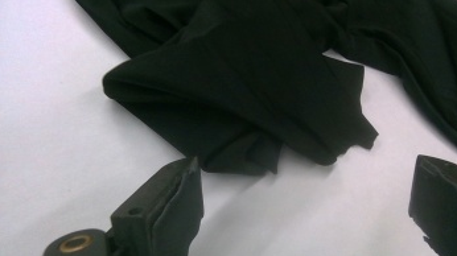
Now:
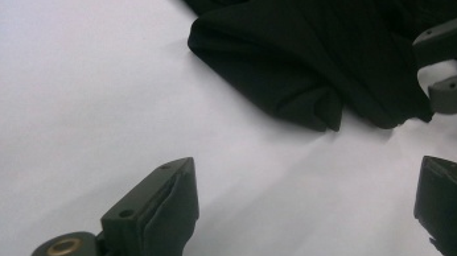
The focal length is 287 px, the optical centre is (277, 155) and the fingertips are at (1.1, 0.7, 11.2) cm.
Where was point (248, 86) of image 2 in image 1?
[177, 135]
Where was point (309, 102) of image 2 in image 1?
[242, 150]
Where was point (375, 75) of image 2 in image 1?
[312, 111]
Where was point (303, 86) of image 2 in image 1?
[232, 134]
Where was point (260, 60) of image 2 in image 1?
[189, 105]
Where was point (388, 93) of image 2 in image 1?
[328, 126]
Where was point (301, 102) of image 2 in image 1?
[233, 151]
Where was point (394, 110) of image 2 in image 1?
[334, 142]
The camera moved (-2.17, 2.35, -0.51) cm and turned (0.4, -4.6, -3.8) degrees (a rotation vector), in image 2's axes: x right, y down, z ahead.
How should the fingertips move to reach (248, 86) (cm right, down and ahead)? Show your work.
In image 1: (177, 135)
Lens distortion: small
Corrected for the turn = (177, 135) rotated by (-0.4, 4.6, 3.8) degrees = (204, 132)
Parallax in y = 132 − 86 = 46 px
Pixels from centre = 132 − 155 = -23 px
Depth = (focal length × move down − pixels from centre × move ahead) ÷ parallax = (287 × 2.35 − (-23) × (-0.51)) ÷ 46 = (674.45 − 11.73) ÷ 46 = 662.72 ÷ 46 = 14.4 cm
Right of the camera = (x − centre x) × depth ÷ focal length = (248 − 277) × 14.4 ÷ 287 = -1.5 cm
Down from the camera = (y − centre y) × depth ÷ focal length = (86 − 155) × 14.4 ÷ 287 = -3.5 cm
From the fingertips = (right, down, depth) − fingertips = (-1.5, -3.5, 14.4) − (1.1, 0.7, 11.2) = (-2.6, -4.2, 3.2) cm
Would the fingertips close on that exact spot? no
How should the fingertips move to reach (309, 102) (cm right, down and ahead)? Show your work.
In image 1: (242, 150)
Lens distortion: small
Corrected for the turn = (242, 150) rotated by (-0.4, 4.6, 3.8) degrees = (266, 150)
Parallax in y = 150 − 102 = 48 px
Pixels from centre = 150 − 155 = -5 px
Depth = (focal length × move down − pixels from centre × move ahead) ÷ parallax = (287 × 2.35 − (-5) × (-0.51)) ÷ 48 = (674.45 − 2.55) ÷ 48 = 671.9 ÷ 48 = 14.0 cm
Right of the camera = (x − centre x) × depth ÷ focal length = (309 − 277) × 14.0 ÷ 287 = 1.6 cm
Down from the camera = (y − centre y) × depth ÷ focal length = (102 − 155) × 14.0 ÷ 287 = -2.6 cm
From the fingertips = (right, down, depth) − fingertips = (1.6, -2.6, 14.0) − (1.1, 0.7, 11.2) = (0.5, -3.3, 2.8) cm
Would the fingertips close on that exact spot? no
